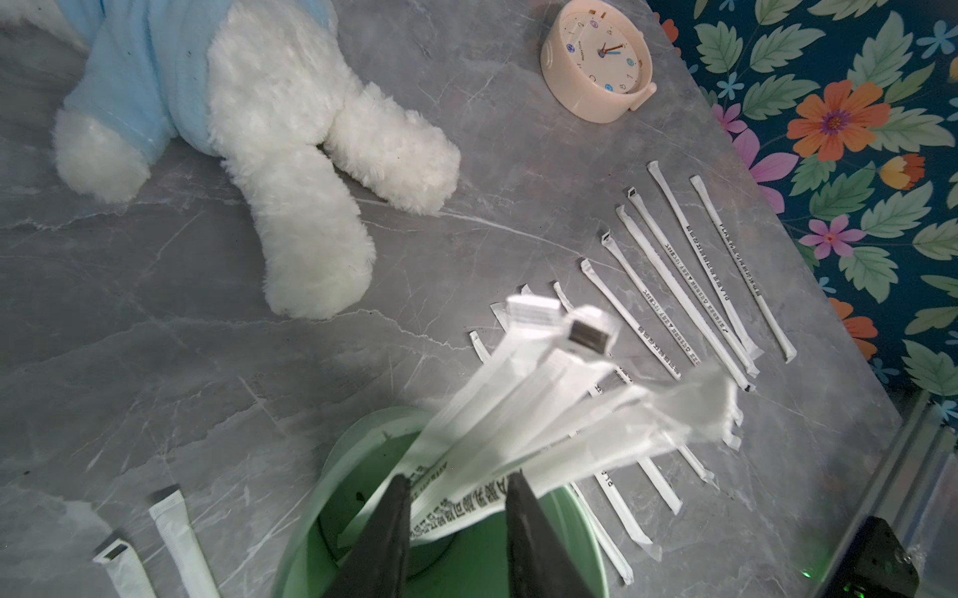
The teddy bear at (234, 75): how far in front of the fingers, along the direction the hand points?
14.7 cm
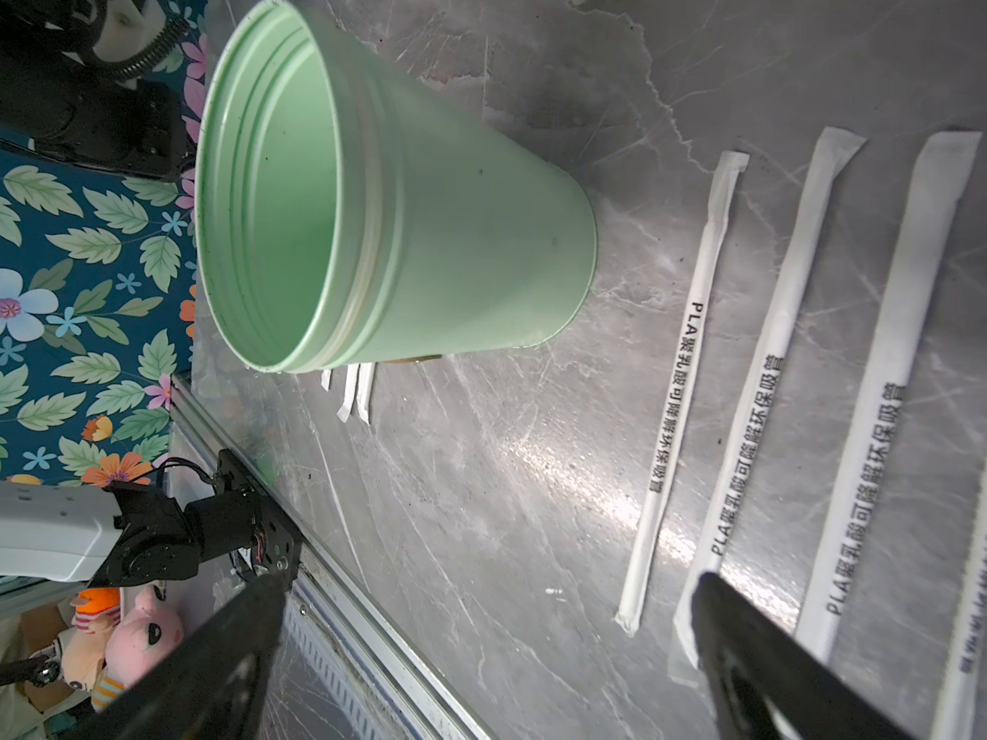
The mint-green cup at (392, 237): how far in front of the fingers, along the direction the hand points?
5.9 cm
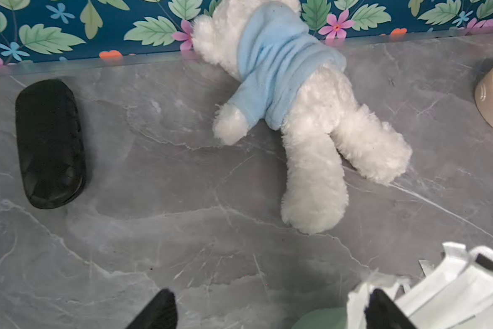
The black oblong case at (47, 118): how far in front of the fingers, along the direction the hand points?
24.8 cm
